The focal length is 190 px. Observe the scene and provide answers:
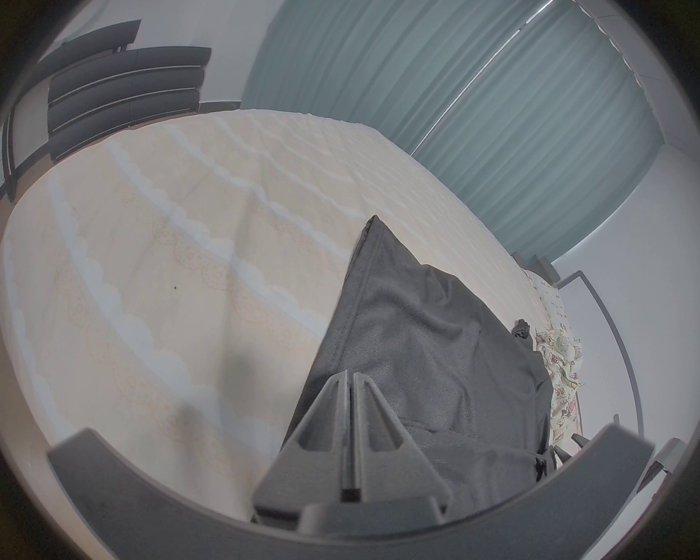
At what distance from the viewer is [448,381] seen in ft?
0.485

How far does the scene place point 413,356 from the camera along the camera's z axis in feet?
0.482

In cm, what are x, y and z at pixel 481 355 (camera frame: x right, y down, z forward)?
(17.0, 9.7, 20.2)

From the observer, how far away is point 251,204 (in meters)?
0.158

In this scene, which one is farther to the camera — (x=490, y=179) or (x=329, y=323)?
(x=490, y=179)

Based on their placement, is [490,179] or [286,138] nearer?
[286,138]

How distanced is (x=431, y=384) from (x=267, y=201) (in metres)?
0.225

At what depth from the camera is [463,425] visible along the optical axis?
128mm

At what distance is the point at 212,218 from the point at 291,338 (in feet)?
0.375

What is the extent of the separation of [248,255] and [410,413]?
0.167m

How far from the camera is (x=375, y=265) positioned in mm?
182

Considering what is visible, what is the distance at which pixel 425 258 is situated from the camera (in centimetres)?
27.5

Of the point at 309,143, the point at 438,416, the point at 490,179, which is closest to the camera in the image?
the point at 438,416

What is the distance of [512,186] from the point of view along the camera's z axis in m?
1.121

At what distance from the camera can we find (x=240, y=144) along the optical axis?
208 millimetres

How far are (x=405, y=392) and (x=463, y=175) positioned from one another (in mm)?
1659

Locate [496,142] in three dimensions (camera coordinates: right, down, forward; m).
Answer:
(1.082, -1.010, 0.969)

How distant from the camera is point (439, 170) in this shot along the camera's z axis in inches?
49.94

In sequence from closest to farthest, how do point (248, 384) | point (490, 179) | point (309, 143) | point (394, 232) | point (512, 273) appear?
point (248, 384)
point (394, 232)
point (309, 143)
point (512, 273)
point (490, 179)

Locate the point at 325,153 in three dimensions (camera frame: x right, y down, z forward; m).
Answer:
(-0.045, -0.247, 0.327)

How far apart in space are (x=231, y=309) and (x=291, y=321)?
0.039 metres

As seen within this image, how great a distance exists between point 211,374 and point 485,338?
0.992ft
